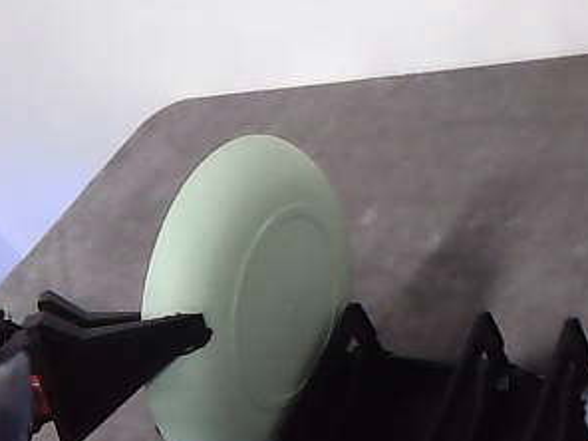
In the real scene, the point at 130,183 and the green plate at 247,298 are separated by 57.4 cm, point to point.
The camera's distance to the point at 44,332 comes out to 40.2 cm.
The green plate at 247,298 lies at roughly 47.2 cm from the camera.
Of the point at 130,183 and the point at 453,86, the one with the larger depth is the point at 130,183.
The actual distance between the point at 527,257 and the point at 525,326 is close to 6.4 cm.
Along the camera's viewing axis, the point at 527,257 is 63.6 cm out.
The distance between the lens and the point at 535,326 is 58.7 cm.
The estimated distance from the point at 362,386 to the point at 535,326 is 12.0 cm.
